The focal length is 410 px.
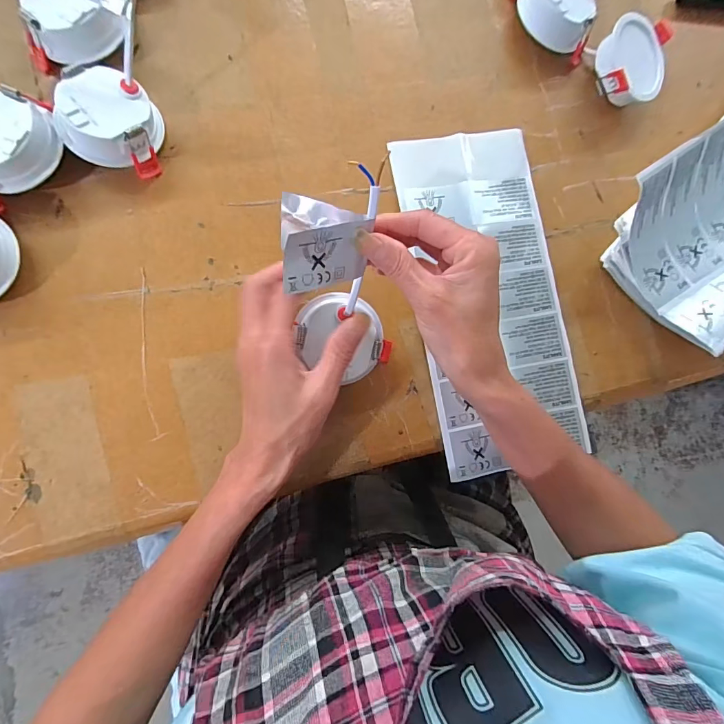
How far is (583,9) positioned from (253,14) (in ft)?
0.948

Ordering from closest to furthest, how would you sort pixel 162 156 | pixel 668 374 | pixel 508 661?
pixel 508 661
pixel 162 156
pixel 668 374

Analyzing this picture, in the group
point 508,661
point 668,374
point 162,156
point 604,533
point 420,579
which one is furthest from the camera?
point 668,374

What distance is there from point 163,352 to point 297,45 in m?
0.282

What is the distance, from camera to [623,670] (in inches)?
7.18

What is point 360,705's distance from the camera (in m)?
0.185

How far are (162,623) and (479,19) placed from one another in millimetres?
548

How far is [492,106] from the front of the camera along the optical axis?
0.375 metres

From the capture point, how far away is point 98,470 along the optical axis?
0.308 m

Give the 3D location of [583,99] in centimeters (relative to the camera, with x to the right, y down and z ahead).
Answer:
(21.0, -25.0, 39.4)

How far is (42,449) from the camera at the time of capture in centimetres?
30.5

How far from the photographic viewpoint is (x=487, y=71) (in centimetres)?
37.6

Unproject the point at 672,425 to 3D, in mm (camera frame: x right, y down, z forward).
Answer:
(990, 203, 1318)

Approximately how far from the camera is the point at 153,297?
1.063 feet

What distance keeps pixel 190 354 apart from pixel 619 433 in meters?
1.354

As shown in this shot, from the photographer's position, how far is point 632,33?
1.206 feet

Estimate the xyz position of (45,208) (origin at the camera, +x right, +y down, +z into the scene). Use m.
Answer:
(-0.242, -0.117, 0.316)

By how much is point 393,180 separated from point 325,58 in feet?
0.394

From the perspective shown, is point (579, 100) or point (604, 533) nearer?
point (604, 533)

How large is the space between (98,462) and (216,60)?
33.6 centimetres

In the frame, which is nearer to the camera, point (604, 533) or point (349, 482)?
point (604, 533)

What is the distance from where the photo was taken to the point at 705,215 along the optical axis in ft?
1.230
